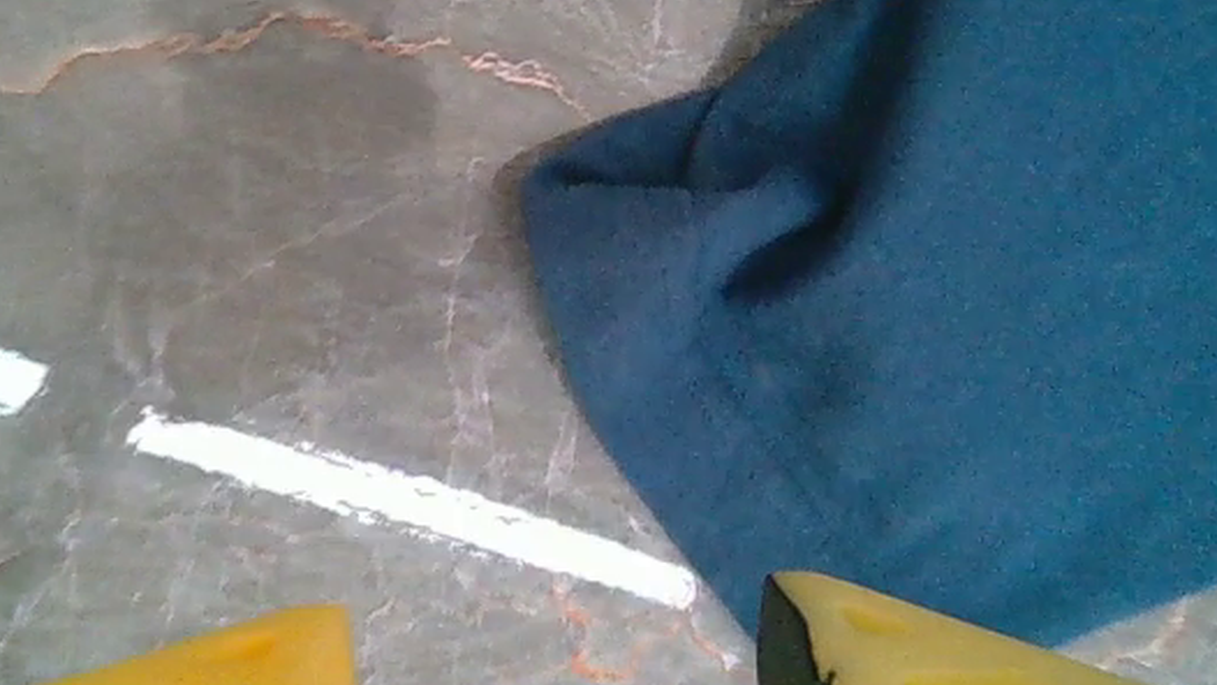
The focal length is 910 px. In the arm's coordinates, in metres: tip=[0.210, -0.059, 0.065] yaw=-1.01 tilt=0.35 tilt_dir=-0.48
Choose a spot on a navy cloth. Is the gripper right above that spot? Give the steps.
Navy cloth: pixel (919, 306)
Where the gripper would land: (446, 408)
Error right in the image ≈ 0.082 m
Error up in the image ≈ 0.011 m
Image right, in the arm's axes = (cos(yaw), sin(yaw)) = (cos(-1.01), sin(-1.01)) = (0.532, -0.847)
Image up, in the arm's axes = (-sin(yaw), cos(yaw)) = (0.847, 0.532)
Move = error right × image right + error up × image up = 0.082 × (0.532, -0.847) + 0.011 × (0.847, 0.532) = (0.053, -0.064) m
Target = tip + move = (0.210, -0.059) + (0.053, -0.064) = (0.263, -0.123) m
Length of the move = √(0.053² + (-0.064)²) = 0.083 m
Lined up (within 0.02 m)? 0.083 ≥ 0.02, so no
